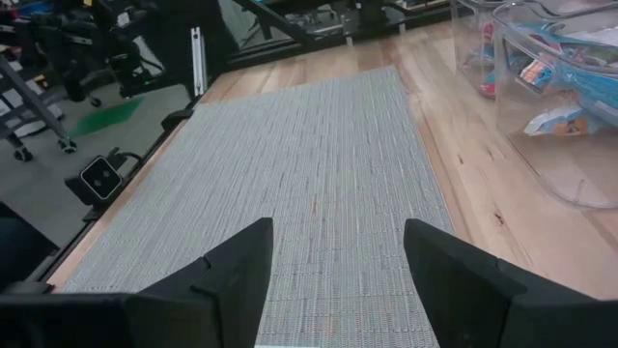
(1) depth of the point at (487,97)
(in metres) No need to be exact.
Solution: around 0.36 metres
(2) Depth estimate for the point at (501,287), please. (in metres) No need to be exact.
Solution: around 0.06 metres
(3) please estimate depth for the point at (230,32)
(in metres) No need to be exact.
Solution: around 0.70 metres
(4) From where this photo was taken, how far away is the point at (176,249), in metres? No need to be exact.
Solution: around 0.29 metres
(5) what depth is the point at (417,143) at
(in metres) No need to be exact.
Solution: around 0.33 metres
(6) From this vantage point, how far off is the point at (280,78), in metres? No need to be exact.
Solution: around 0.59 metres
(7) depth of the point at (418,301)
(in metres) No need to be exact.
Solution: around 0.20 metres
